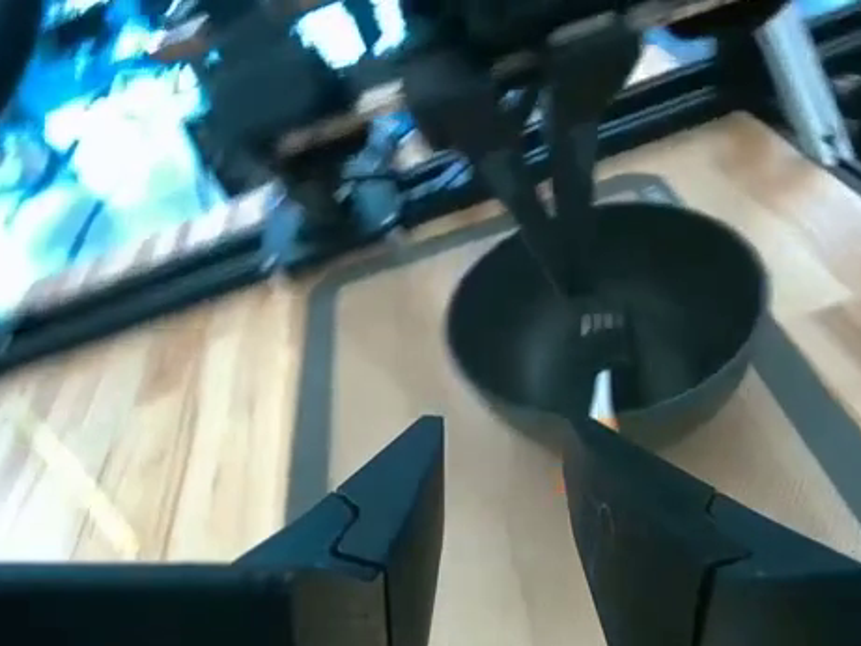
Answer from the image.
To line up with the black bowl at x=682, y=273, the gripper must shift right.
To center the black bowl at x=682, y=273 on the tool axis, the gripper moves 11 centimetres right and 2 centimetres down.
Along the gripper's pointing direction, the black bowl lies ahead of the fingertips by 22 centimetres.
